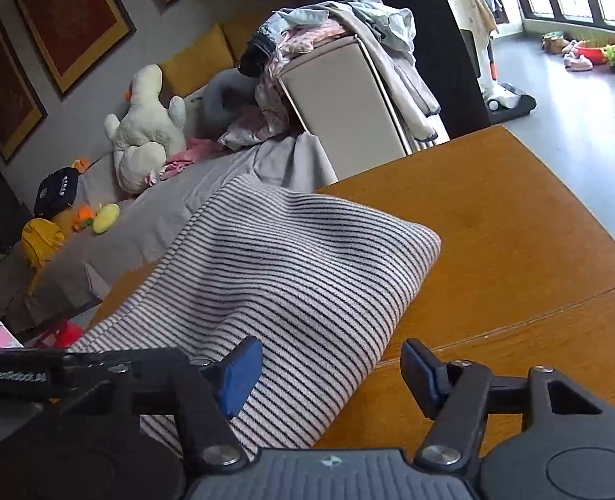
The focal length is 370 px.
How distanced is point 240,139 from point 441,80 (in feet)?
2.677

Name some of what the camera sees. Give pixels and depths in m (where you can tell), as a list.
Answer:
- striped knit garment [287, 288]
- wooden table [516, 238]: 0.217 m

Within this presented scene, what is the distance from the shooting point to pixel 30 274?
178.0cm

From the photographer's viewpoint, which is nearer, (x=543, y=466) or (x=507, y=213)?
(x=543, y=466)

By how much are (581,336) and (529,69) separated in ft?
8.945

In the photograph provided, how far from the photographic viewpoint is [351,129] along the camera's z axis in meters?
0.972

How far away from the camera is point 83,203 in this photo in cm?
192.6

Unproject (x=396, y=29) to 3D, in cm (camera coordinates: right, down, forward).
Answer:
(27.4, -71.2, 102.5)

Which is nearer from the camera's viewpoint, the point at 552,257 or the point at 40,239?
the point at 552,257

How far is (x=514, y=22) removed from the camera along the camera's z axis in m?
2.955

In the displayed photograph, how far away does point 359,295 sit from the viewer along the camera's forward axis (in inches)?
6.20

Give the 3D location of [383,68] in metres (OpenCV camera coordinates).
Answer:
(0.207, -0.512, 0.949)

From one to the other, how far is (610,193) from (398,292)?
3.853 ft

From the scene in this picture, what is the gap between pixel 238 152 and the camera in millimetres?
1208

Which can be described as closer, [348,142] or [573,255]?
[573,255]

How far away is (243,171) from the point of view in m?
1.077

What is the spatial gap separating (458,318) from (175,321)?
0.505ft

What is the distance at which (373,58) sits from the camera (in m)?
0.899
